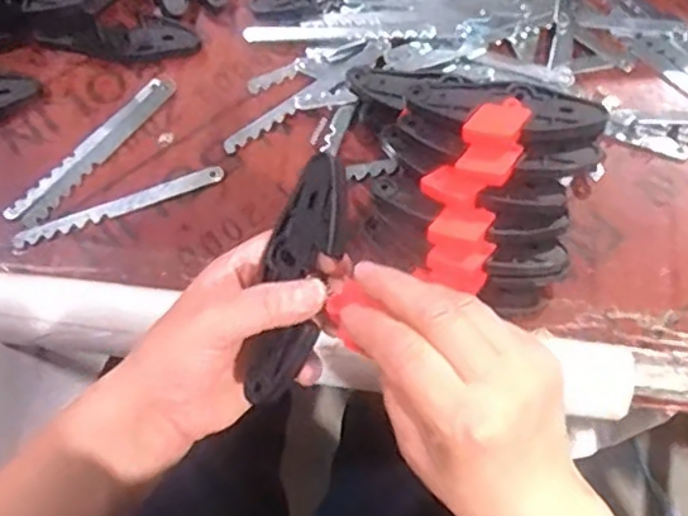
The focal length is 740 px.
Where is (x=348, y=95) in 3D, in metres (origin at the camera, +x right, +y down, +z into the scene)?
(0.003, -0.121, 0.553)

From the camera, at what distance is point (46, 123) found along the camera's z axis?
0.562 metres

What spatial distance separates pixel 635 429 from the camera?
38.51 inches

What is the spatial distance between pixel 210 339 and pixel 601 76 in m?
0.370

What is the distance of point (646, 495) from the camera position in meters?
1.090

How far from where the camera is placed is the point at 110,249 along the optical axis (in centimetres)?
52.1

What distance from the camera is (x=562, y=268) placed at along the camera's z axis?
18.47 inches

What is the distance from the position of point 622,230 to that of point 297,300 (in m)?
0.266

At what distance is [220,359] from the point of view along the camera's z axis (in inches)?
14.43

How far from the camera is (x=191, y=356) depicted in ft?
1.180

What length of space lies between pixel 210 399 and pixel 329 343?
4.50 inches

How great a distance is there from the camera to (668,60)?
1.835 feet

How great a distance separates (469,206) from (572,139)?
2.98 inches

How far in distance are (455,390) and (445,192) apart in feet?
0.638

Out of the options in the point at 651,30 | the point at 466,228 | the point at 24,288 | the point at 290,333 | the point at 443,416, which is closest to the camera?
the point at 443,416

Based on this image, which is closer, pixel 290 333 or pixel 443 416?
pixel 443 416

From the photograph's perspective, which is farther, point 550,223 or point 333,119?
point 333,119

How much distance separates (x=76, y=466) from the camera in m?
0.380

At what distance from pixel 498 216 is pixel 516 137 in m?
0.051

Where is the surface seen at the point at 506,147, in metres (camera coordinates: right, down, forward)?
(0.102, -0.069, 0.459)

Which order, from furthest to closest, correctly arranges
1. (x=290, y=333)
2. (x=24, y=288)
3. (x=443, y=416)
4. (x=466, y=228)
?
(x=24, y=288), (x=466, y=228), (x=290, y=333), (x=443, y=416)

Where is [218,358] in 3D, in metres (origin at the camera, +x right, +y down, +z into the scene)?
(-0.061, 0.049, 0.365)

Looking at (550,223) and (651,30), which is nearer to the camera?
(550,223)
